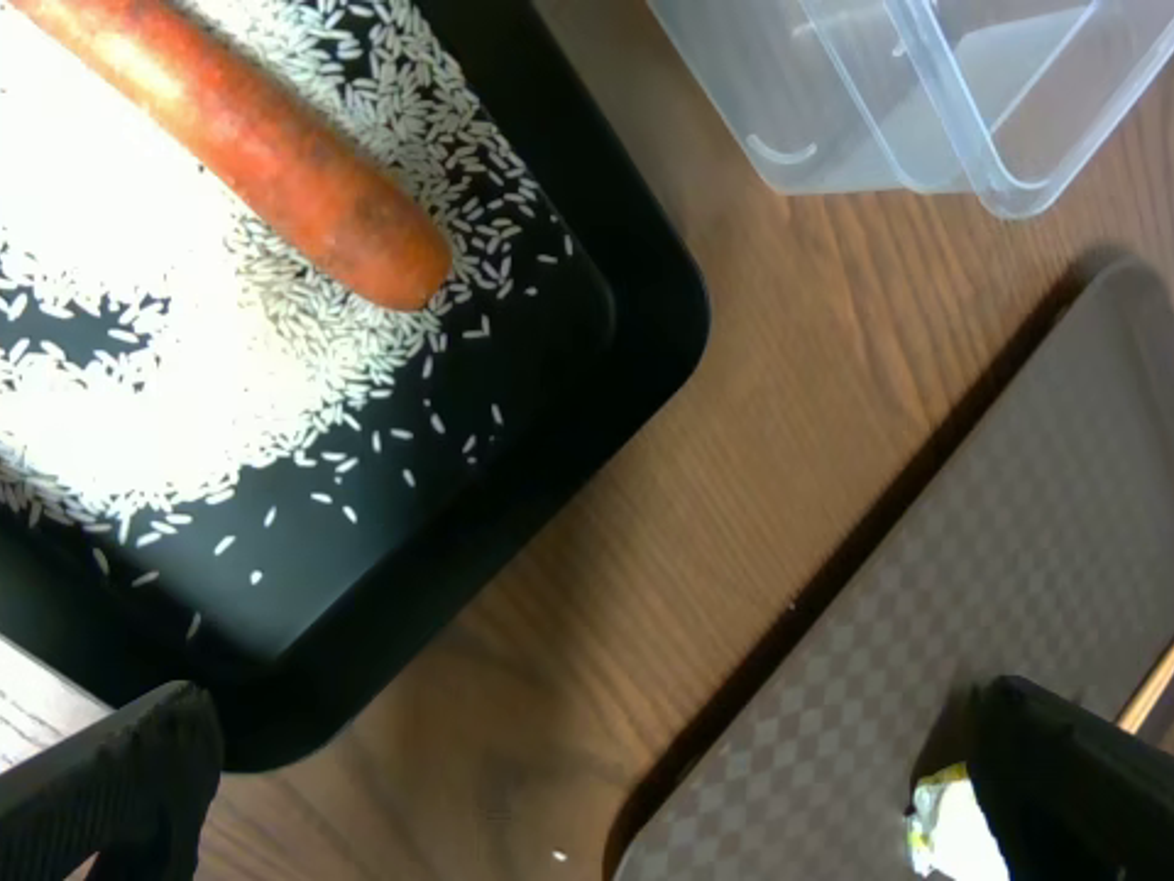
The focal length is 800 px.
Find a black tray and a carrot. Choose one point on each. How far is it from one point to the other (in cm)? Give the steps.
Black tray: at (299, 657), depth ≈ 23.0 cm
Carrot: at (321, 194), depth ≈ 19.0 cm
Offset in the image plane ≈ 12.3 cm
Depth offset = 23.0 − 19.0 = 4.0 cm
Total distance = √(offset in the image plane² + depth offset²) = √(12.3² + 4.0²) = 12.9 cm
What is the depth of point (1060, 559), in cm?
41.2
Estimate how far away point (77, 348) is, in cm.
19.5
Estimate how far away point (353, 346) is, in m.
0.226
